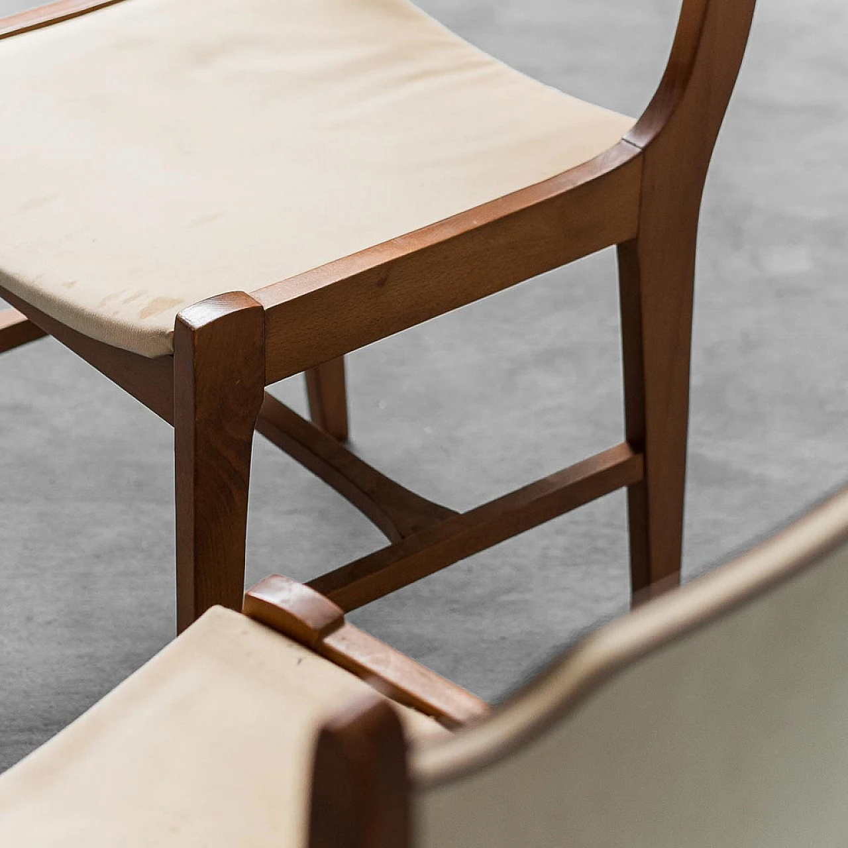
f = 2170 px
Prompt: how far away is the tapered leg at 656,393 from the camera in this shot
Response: About 2025 mm from the camera.

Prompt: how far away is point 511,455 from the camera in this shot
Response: About 2523 mm from the camera.

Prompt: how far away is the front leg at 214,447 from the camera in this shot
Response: About 1700 mm from the camera.

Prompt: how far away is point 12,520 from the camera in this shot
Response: About 2414 mm from the camera.

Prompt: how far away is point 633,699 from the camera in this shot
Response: About 1054 mm from the camera.

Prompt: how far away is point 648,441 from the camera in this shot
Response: About 2050 mm from the camera.

